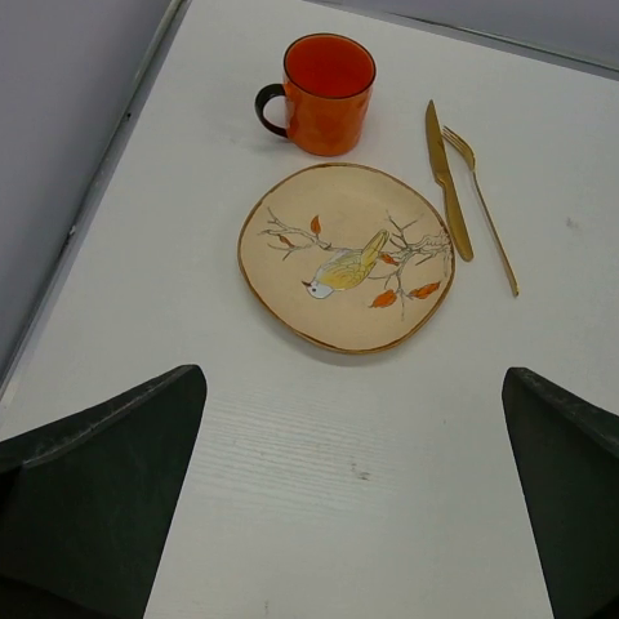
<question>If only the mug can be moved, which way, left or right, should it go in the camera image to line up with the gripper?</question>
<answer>right</answer>
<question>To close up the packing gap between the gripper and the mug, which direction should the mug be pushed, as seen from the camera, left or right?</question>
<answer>right</answer>
